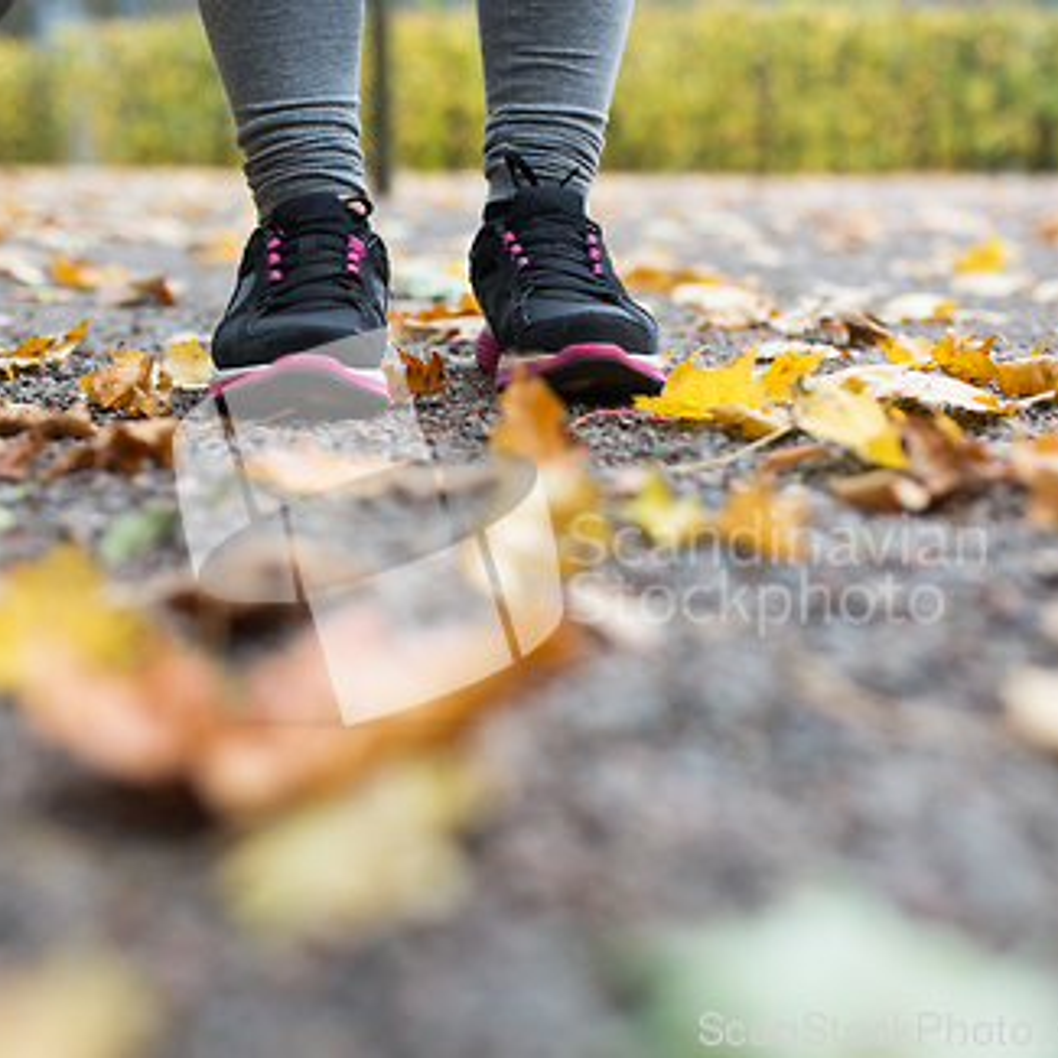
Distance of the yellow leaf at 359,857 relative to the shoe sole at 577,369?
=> 15.6 in
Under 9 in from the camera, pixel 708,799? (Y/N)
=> N
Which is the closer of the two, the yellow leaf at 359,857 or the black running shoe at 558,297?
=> the yellow leaf
